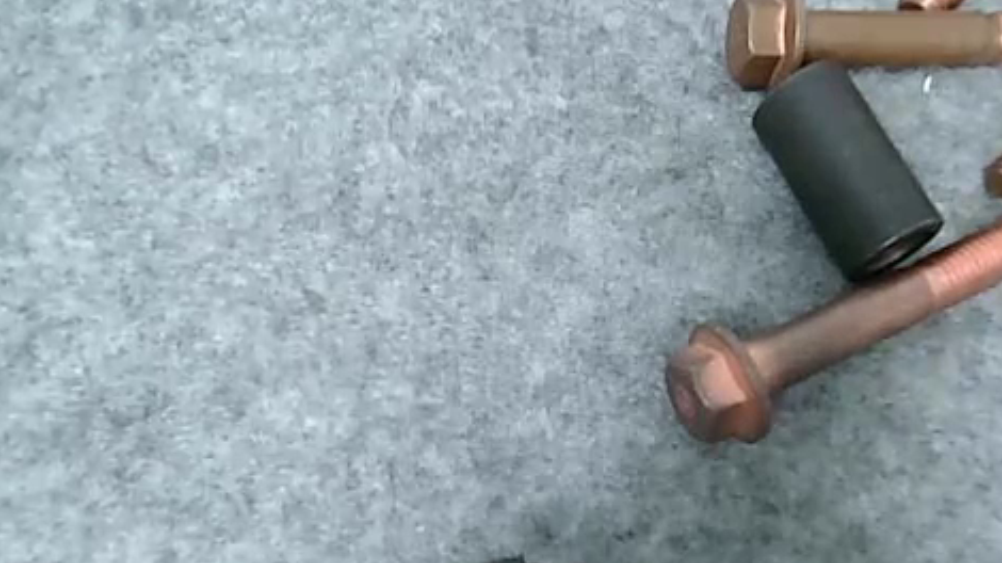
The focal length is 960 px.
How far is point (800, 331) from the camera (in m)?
0.155
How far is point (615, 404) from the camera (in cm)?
16.3
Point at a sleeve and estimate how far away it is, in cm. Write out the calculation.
Pixel: (849, 163)
Edges: (785, 82), (901, 261)
Size in the image = √((901 - 785)² + (261 - 82)²) = 213 px
Physical size ≈ 3.6 cm
Distance = focal length · physical size / size in the image = 960 · 3.6 / 213 = 16.2 cm
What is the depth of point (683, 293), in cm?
16.8
